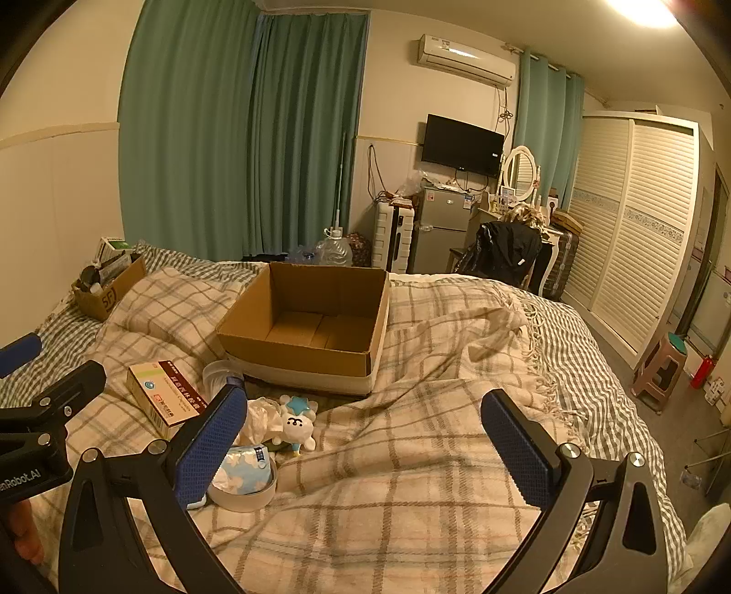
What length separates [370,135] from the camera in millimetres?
2077

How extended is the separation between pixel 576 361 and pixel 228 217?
2236mm

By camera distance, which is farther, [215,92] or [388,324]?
[215,92]

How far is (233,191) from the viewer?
6.260 ft

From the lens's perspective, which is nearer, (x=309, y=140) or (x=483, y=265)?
(x=483, y=265)

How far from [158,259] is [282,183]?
1813 millimetres

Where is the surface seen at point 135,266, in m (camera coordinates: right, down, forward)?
(-0.624, -0.108, 0.572)

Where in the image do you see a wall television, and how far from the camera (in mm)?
[464, 146], 2055 mm

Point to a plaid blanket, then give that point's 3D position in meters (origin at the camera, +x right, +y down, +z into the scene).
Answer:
[411, 480], at (0.039, 0.147, 0.203)

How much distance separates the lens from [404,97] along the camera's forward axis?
6.232 ft

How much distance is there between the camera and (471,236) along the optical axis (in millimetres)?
2142

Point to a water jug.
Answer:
(336, 249)

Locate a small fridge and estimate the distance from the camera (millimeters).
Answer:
(441,229), 2076 millimeters

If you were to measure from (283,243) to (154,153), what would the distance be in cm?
164.5

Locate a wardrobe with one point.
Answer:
[635, 220]

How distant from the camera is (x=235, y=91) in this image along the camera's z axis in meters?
1.471

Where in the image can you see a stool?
[662,370]

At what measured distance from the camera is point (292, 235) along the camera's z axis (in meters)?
2.459

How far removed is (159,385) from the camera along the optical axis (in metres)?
0.270

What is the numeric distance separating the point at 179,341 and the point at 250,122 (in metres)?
2.326

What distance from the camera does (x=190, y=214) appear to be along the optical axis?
1.349 meters

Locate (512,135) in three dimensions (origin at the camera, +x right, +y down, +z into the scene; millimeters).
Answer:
(1385, -1603, 2027)

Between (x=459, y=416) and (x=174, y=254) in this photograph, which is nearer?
(x=459, y=416)
